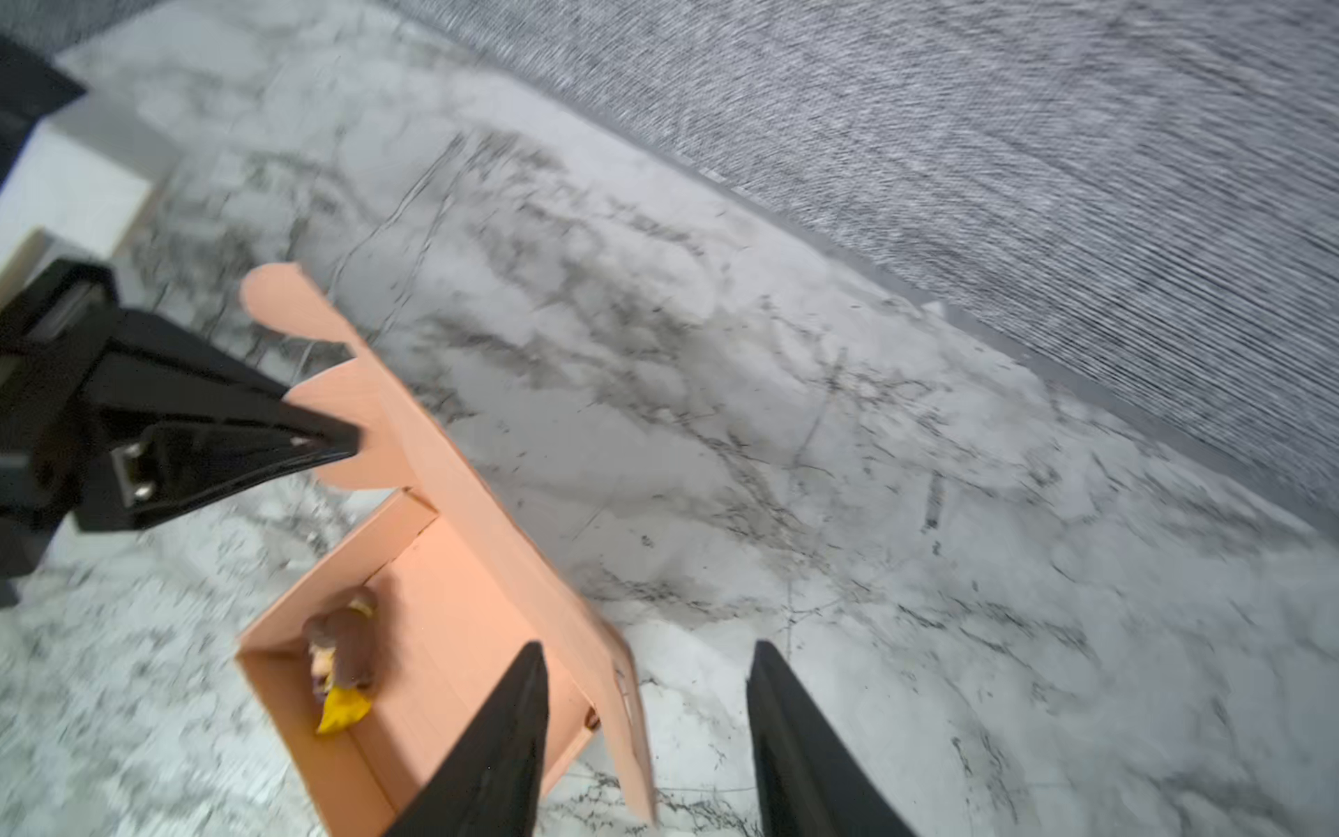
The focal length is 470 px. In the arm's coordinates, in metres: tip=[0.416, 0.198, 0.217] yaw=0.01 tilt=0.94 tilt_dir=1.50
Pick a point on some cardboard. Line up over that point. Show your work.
Cardboard: at (471, 594)
Going straight down, the gripper lands at: (618, 668)
Error right in the image ≈ -0.090 m
Error up in the image ≈ 0.036 m
Image right, in the arm's axes = (cos(yaw), sin(yaw)) = (cos(0.01), sin(0.01)) = (1.000, 0.010)
Image up, in the arm's axes = (-sin(yaw), cos(yaw)) = (-0.010, 1.000)
Move = error right * image right + error up * image up = -0.090 * (1.000, 0.010) + 0.036 * (-0.010, 1.000) = (-0.090, 0.035) m
Target = tip + move = (0.416, 0.198) + (-0.090, 0.035) = (0.326, 0.233) m
Length of the move = sqrt((-0.090)^2 + 0.035^2) = 0.097 m
Lined up already (within 0.02 m)? 0.097 >= 0.02, so no
